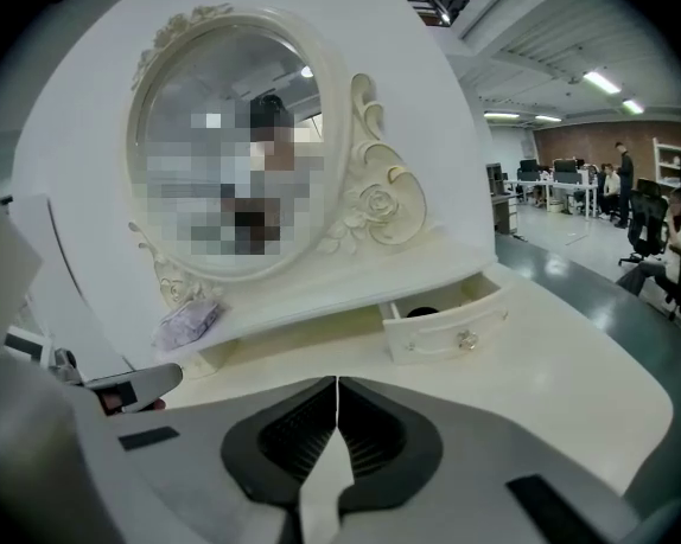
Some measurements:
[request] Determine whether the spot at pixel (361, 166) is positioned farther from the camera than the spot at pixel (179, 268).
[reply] nope
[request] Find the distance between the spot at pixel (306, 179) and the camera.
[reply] approx. 281 millimeters
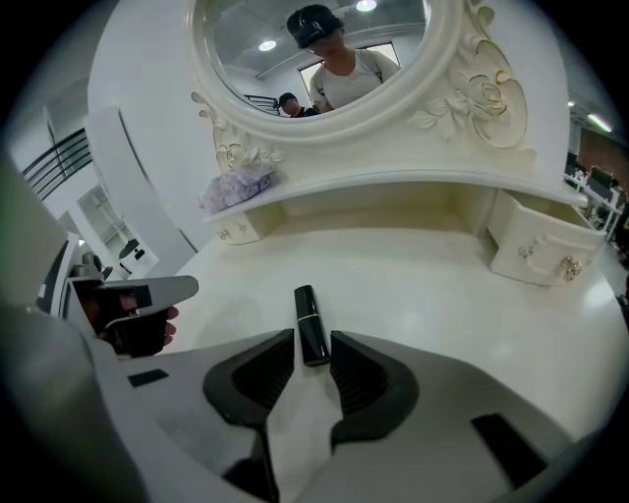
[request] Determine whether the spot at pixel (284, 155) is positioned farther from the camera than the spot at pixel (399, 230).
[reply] yep
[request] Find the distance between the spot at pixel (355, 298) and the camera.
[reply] approx. 143 millimeters
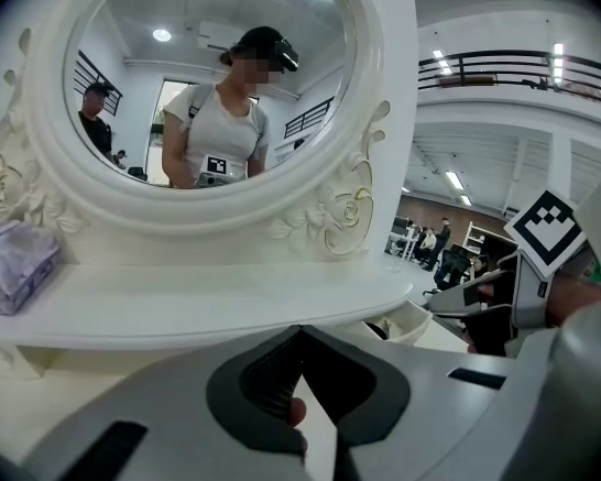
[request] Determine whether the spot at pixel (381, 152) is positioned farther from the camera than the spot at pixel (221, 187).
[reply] yep
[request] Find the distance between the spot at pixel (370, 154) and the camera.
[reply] approx. 268 millimeters
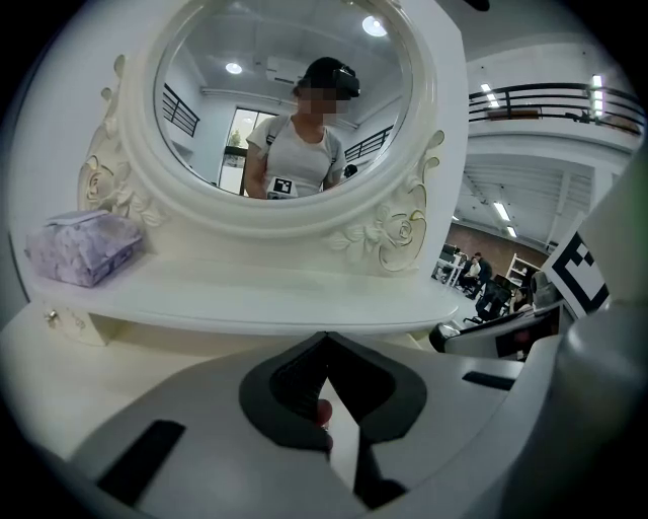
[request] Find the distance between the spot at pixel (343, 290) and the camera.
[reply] approx. 215 millimeters
